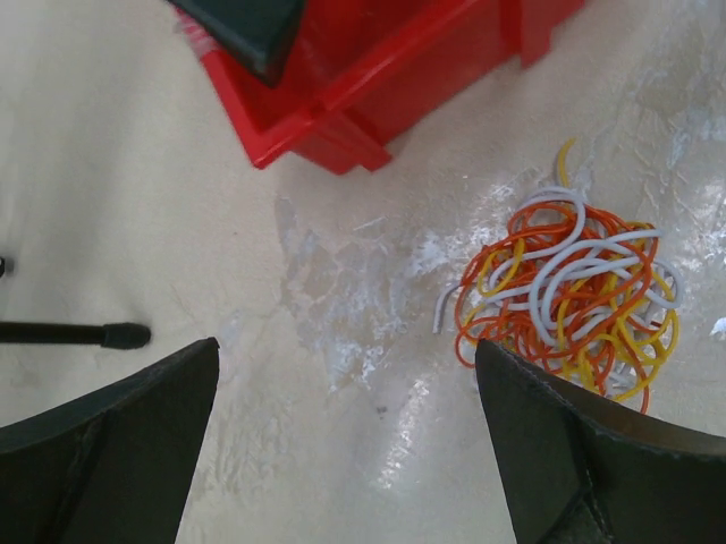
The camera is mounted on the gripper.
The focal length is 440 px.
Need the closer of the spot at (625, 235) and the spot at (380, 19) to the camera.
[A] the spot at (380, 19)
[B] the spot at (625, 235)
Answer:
B
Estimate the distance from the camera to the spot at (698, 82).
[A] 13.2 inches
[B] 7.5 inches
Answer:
B
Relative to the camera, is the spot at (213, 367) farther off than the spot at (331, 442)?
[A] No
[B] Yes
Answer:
A
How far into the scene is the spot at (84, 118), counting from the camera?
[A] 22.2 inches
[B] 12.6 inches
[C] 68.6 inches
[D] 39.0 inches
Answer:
B
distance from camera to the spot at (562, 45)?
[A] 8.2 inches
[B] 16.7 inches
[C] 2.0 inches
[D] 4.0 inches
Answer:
A
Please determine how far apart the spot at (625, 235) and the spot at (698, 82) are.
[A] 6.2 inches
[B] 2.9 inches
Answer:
B
